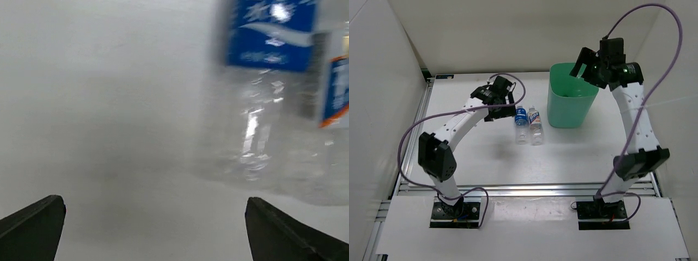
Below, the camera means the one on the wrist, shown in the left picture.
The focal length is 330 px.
gripper lateral delta to the blue-label bottle at (263, 89): 95 millimetres to the right
forward distance from fingertips along the tool axis to the blue-label bottle at (263, 89): 164 millimetres
